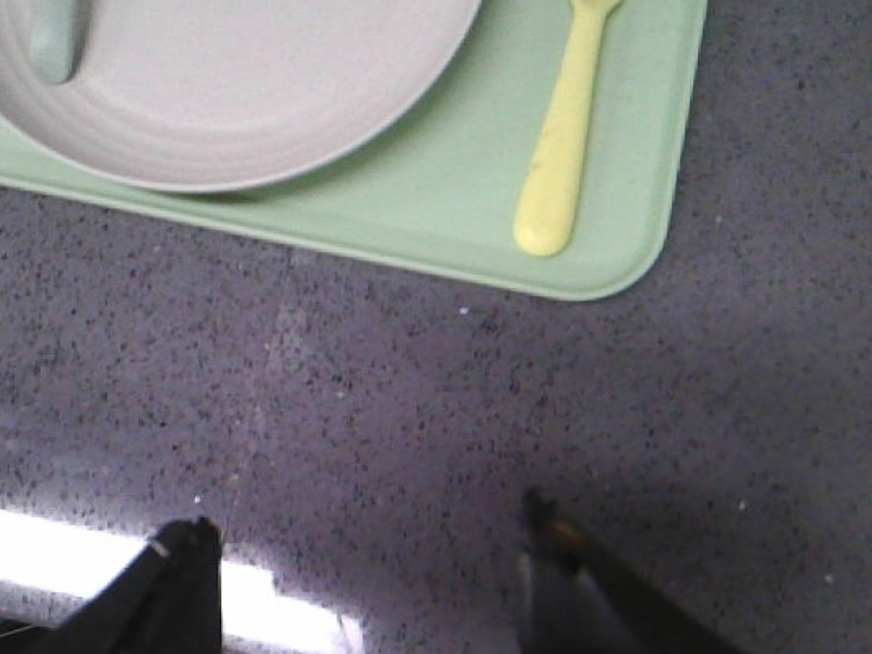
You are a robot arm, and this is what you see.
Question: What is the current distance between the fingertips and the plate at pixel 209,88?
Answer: approx. 27.0 cm

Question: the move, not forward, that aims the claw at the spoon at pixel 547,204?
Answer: right 7.2 cm, then up 1.7 cm

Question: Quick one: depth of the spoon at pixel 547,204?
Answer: approx. 31.1 cm

